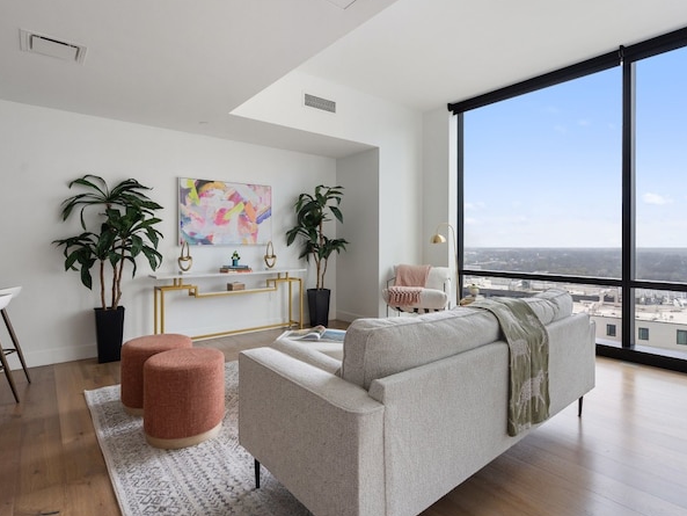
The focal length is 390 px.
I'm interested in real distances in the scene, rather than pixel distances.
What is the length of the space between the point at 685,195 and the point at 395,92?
316 centimetres

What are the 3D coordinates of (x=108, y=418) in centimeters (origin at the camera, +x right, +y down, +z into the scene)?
(-150, 102, 254)

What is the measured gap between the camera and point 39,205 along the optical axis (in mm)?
3642

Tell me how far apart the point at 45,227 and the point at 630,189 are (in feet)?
18.1

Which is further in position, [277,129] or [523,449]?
[277,129]

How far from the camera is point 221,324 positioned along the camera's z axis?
4754mm

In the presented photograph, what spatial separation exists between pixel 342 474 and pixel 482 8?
136 inches

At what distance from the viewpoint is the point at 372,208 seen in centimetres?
524

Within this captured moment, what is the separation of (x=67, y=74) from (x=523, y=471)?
3920 mm

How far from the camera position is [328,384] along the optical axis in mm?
1374

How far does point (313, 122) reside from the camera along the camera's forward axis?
443 cm

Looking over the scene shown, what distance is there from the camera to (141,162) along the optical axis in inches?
164

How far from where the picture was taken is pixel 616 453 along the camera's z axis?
211cm

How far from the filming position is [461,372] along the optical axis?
1.51m

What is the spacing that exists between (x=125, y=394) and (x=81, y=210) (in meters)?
2.14

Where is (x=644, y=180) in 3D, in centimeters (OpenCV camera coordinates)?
(287, -74, 373)

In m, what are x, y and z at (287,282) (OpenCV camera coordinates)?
(-0.74, 0.32, 5.23)

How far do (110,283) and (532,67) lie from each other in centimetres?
495

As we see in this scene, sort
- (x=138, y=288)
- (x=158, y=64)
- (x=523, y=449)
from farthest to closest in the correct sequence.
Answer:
(x=138, y=288)
(x=158, y=64)
(x=523, y=449)

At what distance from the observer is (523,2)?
305 cm

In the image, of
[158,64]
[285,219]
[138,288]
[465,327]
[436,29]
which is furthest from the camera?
[285,219]

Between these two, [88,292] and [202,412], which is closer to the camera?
[202,412]

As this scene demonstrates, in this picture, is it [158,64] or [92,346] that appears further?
[92,346]
